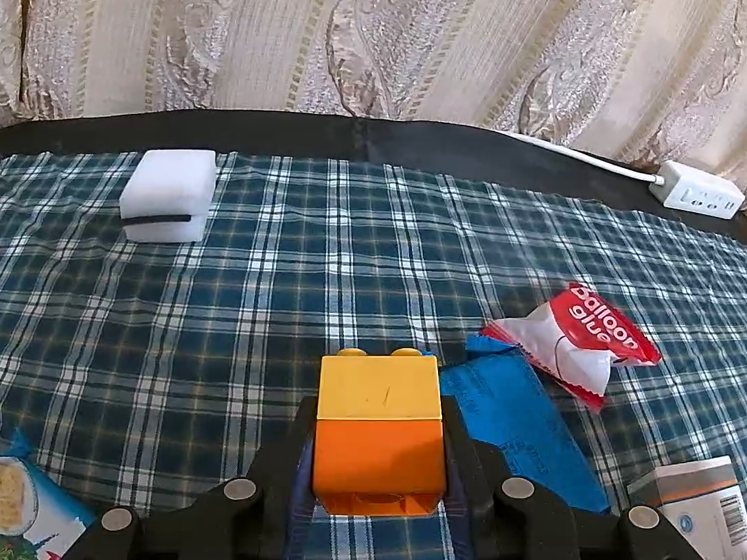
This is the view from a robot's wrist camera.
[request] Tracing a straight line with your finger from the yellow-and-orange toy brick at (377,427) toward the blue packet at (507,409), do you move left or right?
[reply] Right
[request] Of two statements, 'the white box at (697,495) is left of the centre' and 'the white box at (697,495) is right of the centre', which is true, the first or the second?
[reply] The second
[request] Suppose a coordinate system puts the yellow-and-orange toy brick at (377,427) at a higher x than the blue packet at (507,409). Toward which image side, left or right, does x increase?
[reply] Left
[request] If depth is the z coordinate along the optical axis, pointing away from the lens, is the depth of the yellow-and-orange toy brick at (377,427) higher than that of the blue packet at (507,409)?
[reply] No
